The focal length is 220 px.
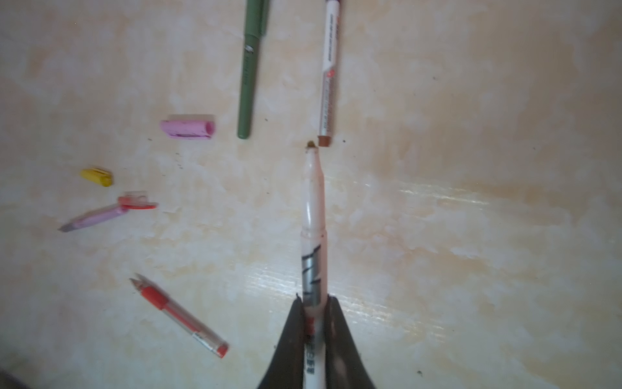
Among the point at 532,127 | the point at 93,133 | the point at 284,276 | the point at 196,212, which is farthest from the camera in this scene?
the point at 93,133

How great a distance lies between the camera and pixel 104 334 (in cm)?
27.5

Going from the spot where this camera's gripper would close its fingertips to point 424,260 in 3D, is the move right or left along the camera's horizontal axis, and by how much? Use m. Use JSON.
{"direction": "right", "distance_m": 0.084}

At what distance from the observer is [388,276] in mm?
171

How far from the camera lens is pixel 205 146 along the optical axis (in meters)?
0.215

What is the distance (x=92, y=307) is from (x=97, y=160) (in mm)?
177

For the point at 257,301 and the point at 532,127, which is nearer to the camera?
the point at 532,127

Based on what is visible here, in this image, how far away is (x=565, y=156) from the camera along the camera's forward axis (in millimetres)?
137

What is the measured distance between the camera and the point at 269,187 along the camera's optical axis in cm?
19.7

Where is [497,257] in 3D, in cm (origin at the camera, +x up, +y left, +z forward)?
(-4.7, -12.6, 15.0)

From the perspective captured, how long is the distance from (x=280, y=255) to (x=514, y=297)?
0.175 meters

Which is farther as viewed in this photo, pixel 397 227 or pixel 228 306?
pixel 228 306

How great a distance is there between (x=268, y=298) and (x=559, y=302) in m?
0.214

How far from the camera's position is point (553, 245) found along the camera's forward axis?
14.1 cm

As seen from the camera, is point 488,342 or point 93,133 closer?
point 488,342

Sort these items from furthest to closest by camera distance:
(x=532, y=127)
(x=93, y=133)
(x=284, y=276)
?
(x=93, y=133)
(x=284, y=276)
(x=532, y=127)

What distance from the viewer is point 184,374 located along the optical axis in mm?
239

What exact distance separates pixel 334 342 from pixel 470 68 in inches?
6.97

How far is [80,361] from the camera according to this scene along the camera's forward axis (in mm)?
292

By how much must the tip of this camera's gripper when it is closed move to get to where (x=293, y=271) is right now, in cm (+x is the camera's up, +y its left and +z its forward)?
(-2.2, 1.8, 10.0)

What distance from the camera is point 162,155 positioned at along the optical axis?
0.762 ft

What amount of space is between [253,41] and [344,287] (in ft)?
0.686

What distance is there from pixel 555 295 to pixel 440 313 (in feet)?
0.230

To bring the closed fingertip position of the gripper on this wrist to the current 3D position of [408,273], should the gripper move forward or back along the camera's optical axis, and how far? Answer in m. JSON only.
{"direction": "forward", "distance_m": 0.073}

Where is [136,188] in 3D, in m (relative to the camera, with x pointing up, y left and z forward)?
(-0.004, 0.202, 0.246)

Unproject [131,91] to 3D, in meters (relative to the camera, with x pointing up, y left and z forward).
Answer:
(0.097, 0.204, 0.241)

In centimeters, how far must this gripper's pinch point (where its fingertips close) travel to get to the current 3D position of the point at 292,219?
10.2
